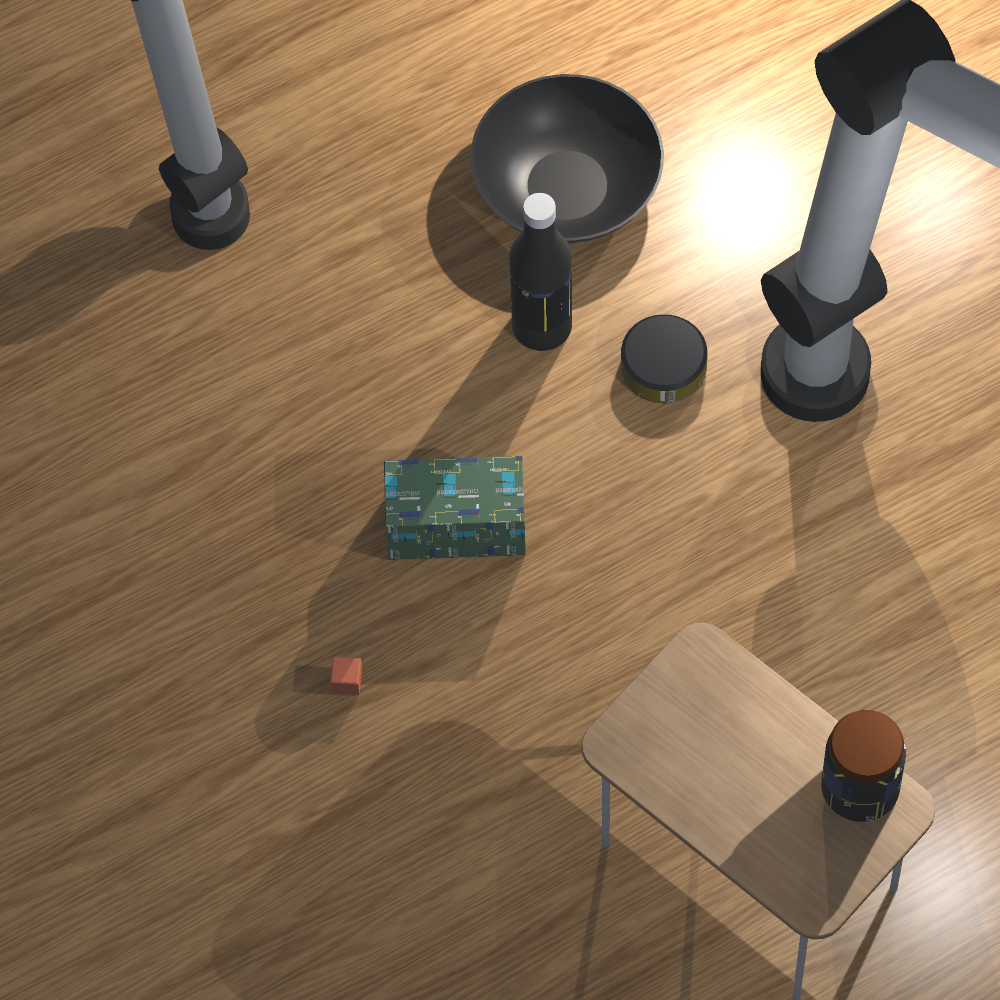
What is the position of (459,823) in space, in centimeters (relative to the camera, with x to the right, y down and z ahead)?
(-3.8, 30.3, 390.6)

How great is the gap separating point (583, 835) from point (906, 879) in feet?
0.995

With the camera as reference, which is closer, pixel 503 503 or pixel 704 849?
pixel 704 849

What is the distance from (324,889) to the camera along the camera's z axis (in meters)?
3.879

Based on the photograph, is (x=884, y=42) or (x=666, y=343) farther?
(x=666, y=343)

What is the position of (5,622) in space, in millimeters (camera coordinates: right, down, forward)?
(-475, 118, 4007)

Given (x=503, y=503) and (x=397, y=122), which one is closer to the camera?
(x=503, y=503)

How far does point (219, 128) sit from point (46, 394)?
345mm

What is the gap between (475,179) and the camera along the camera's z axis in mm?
4148

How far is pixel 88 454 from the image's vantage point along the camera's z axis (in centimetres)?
408.6

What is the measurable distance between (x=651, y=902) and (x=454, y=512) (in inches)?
16.44

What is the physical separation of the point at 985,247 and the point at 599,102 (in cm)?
41.5

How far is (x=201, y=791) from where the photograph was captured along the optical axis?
3925 mm

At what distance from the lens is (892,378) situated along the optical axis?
410.6 centimetres

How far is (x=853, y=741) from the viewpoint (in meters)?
3.592

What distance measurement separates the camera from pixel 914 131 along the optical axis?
13.884 ft

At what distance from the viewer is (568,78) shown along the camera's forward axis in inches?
165.37

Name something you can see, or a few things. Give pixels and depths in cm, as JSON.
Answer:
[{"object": "can", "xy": [664, 358], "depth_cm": 408.1}, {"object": "block", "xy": [346, 675], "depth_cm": 394.6}]
